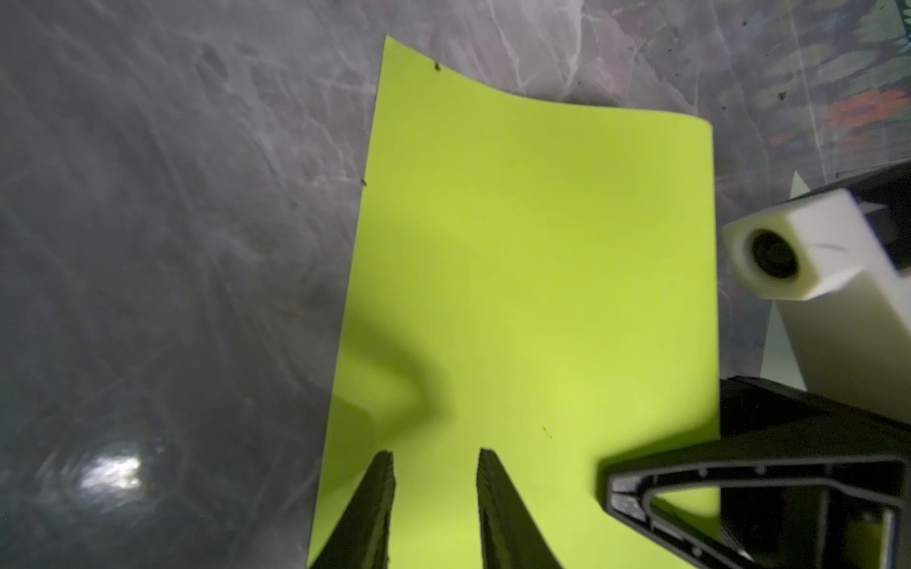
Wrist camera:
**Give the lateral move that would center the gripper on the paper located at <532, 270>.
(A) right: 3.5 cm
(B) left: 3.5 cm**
(A)

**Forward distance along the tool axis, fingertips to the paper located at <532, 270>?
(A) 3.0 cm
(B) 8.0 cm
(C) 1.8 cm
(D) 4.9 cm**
(D)

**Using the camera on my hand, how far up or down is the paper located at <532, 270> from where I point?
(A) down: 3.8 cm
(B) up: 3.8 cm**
(B)

